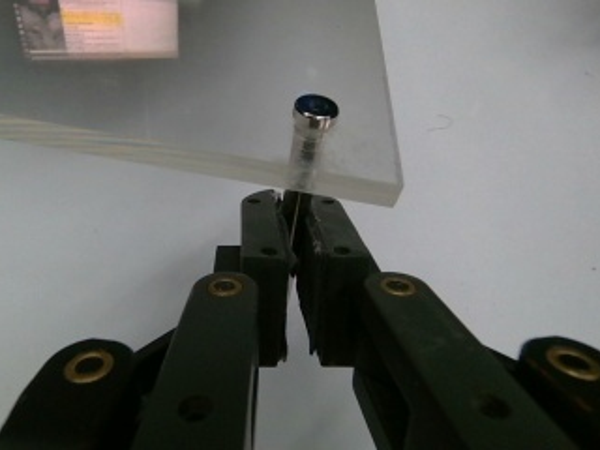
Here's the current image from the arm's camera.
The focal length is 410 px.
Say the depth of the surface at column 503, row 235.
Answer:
about 15.7 centimeters
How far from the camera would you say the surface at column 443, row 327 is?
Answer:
about 6.5 centimeters
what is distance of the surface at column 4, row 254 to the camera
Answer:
about 11.8 centimeters
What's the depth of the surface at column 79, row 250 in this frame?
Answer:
about 12.3 centimeters
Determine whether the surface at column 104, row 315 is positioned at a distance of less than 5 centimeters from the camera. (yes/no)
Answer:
no
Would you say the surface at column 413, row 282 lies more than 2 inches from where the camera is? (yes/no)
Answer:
yes
